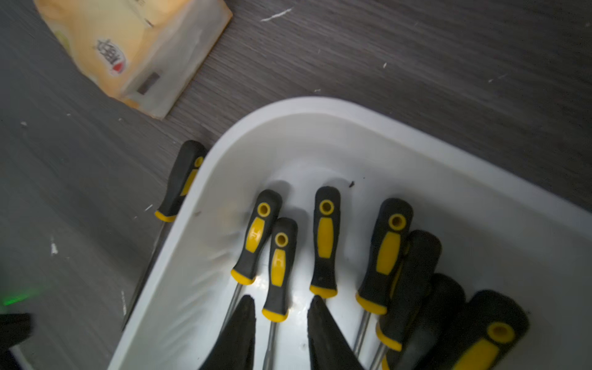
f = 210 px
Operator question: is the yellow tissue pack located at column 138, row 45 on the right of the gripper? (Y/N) N
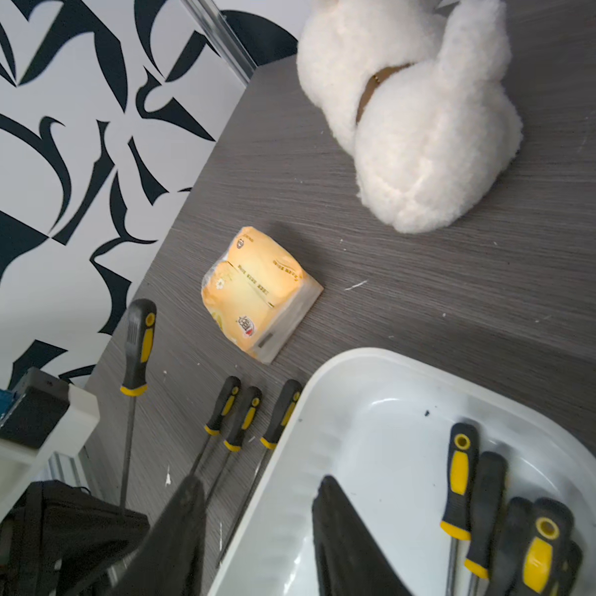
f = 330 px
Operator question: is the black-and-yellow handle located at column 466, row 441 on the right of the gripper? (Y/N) Y
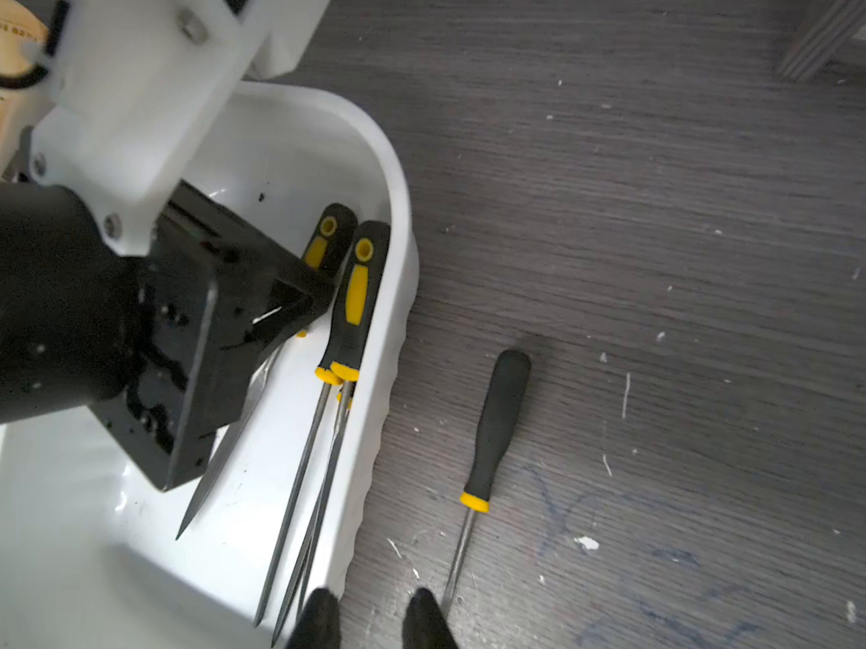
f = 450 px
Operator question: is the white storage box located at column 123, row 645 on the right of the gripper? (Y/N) N
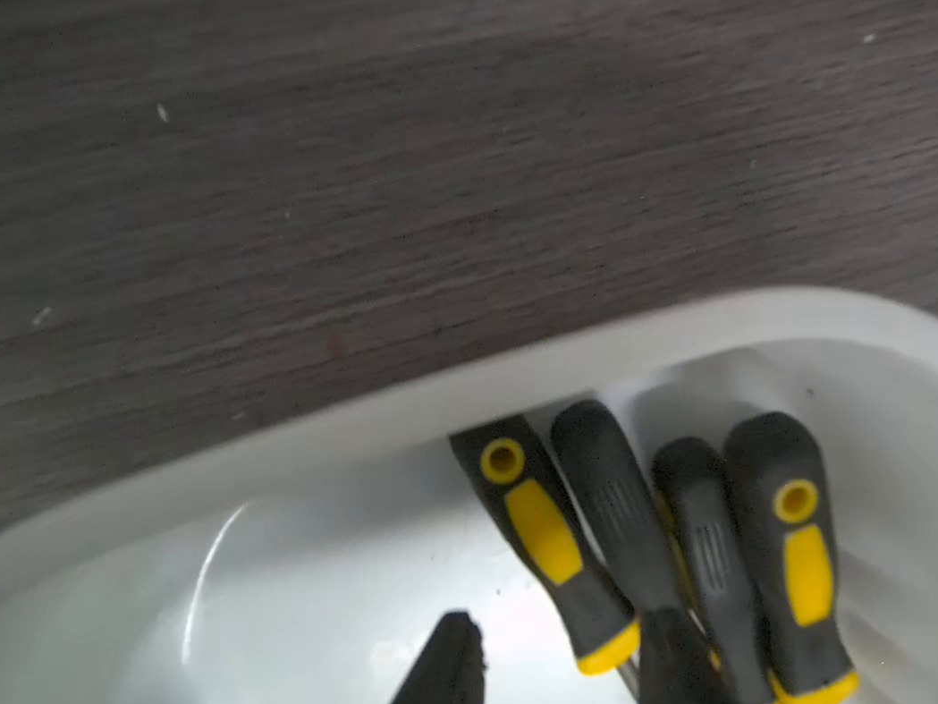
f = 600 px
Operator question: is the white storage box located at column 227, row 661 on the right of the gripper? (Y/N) N
